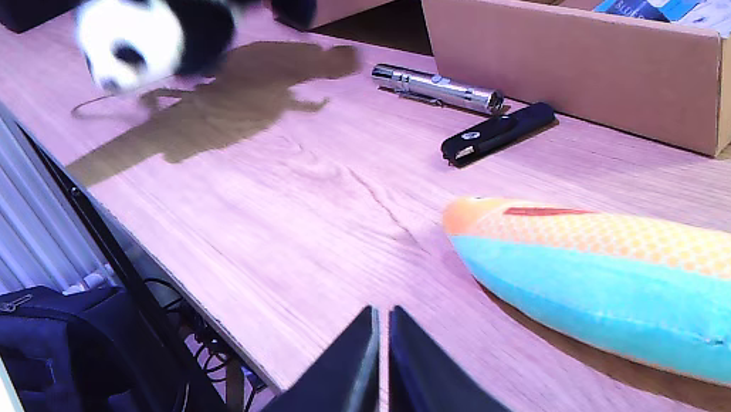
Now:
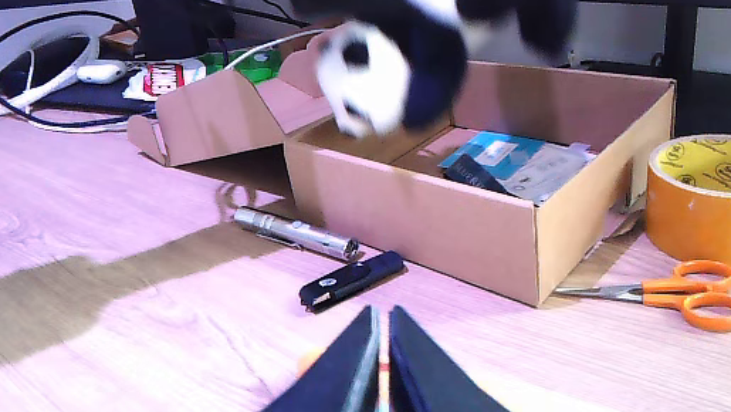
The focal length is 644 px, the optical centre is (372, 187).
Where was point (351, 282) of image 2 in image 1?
[496, 134]
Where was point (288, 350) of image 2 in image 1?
[432, 202]
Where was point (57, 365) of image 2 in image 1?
[215, 215]
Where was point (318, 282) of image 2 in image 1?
[461, 135]
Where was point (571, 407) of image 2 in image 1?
out of view
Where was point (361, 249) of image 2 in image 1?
[506, 102]
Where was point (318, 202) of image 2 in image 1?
[459, 53]
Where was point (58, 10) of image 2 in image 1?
out of view
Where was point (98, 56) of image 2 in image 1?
out of view
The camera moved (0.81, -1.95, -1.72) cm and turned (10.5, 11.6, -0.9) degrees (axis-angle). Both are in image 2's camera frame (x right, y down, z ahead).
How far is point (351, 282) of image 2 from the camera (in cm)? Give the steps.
Match in image 1: (496, 134)
Lens distortion: small
Without the rotation = (496, 134) rotated by (-10.5, -11.6, 0.9) degrees = (364, 254)
Shift in y = 254 − 282 = -28 px
Pixels from centre = 254 − 187 = 67 px
Depth = (focal length × move down − pixels from centre × move ahead) / shift = (644 × (-1.95) − 67 × (-1.72)) / (-28) = (-1255.8 − (-115.24)) / (-28) = -1140.56 / (-28) = 40.7 cm
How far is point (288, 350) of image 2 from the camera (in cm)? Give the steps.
Match in image 1: (432, 202)
Lens distortion: small
Without the rotation = (432, 202) rotated by (-10.5, -11.6, 0.9) degrees = (299, 322)
Shift in y = 322 − 350 = -28 px
Pixels from centre = 322 − 187 = 135 px
Depth = (focal length × move down − pixels from centre × move ahead) / shift = (644 × (-1.95) − 135 × (-1.72)) / (-28) = (-1255.8 − (-232.2)) / (-28) = -1023.6 / (-28) = 36.6 cm
